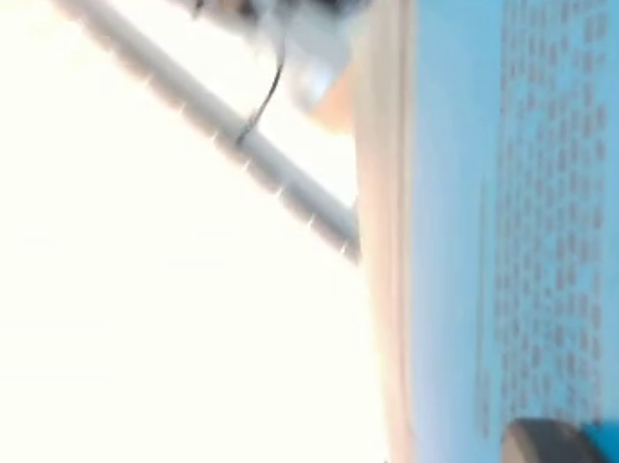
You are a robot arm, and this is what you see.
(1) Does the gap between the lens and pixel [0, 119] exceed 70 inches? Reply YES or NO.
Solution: NO
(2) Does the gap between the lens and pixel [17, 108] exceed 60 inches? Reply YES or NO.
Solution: NO
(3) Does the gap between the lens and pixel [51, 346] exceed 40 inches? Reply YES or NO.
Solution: NO
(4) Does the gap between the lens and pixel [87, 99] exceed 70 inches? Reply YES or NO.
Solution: NO
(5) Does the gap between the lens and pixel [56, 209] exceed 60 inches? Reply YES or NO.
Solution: NO
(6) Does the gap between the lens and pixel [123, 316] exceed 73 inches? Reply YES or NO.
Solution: NO
